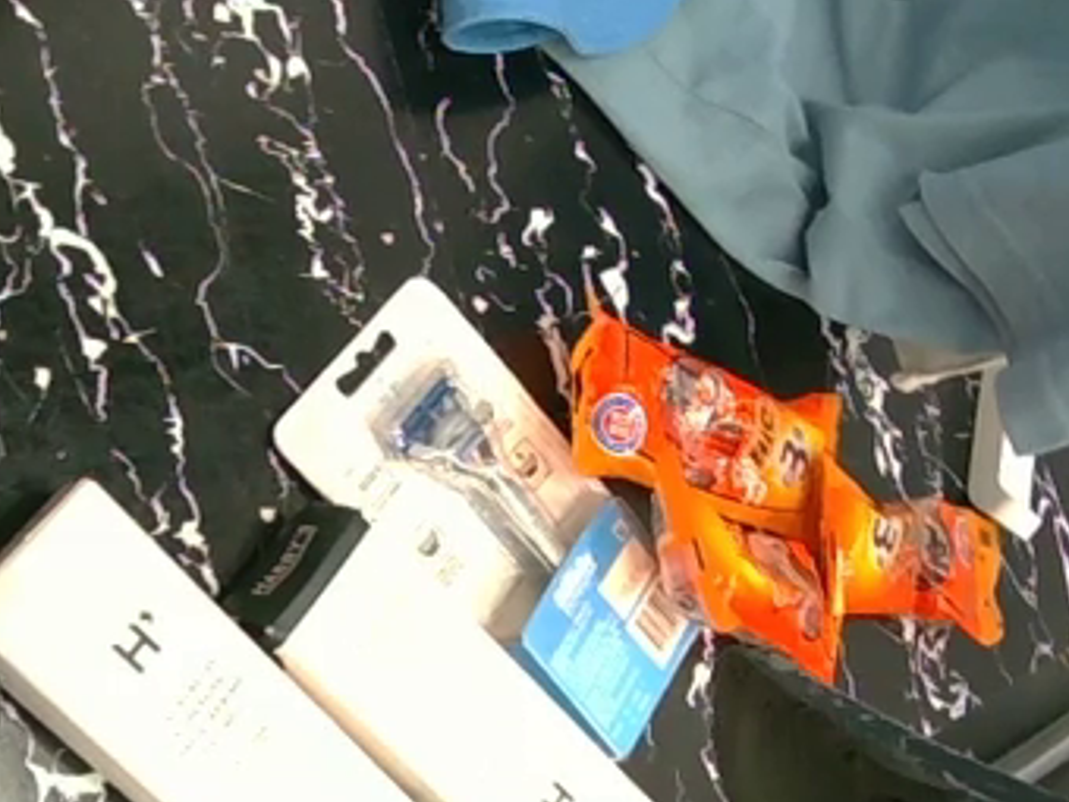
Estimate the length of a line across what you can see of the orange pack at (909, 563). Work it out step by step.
True size ≈ 5.7 cm
Endpoints: (899, 615), (923, 501)
Apparent size = √((923 - 899)² + (615 - 501)²) = 116 px
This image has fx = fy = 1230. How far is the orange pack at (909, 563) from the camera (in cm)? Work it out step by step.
Depth = focal length × true size / apparent size = 1230 × 5.7 / 116 = 60.4 cm
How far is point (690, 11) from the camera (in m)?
0.592
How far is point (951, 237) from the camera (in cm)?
54.9
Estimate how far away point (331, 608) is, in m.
0.400
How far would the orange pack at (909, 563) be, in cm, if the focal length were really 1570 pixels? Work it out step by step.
Depth = focal length × true size / apparent size = 1570 × 5.7 / 116 = 77.1 cm
